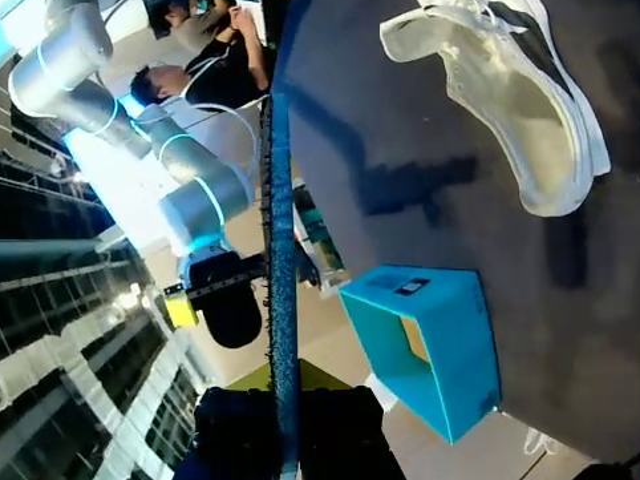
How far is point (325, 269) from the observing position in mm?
1863

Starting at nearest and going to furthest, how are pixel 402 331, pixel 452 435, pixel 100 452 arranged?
pixel 452 435
pixel 402 331
pixel 100 452

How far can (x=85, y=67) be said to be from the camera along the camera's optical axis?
24.6 centimetres

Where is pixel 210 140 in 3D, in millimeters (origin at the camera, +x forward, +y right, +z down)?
(1969, -833, -785)

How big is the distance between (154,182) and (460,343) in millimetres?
1925

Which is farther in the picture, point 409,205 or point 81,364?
point 81,364

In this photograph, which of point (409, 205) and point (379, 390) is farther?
point (379, 390)

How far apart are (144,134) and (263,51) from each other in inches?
33.92

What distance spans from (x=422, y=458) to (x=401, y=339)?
1.373 metres

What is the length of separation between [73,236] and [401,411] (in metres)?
6.235

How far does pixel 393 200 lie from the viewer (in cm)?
54.7

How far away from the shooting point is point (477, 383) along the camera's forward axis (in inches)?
15.61

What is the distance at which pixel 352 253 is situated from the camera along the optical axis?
35.46 inches

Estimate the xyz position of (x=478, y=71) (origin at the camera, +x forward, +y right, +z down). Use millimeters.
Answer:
(184, 142, -147)

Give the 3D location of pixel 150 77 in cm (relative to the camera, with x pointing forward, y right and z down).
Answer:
(101.8, -79.6, -81.0)

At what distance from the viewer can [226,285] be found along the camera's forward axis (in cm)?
29.2

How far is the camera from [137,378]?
166.13 inches

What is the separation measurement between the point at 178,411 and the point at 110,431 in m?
2.212

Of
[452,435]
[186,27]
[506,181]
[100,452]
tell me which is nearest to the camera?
[506,181]

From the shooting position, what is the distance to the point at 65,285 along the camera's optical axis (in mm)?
3492

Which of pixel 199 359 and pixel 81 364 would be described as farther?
pixel 199 359

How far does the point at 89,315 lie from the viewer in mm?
3783

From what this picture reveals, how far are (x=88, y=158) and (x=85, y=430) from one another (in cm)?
424.5
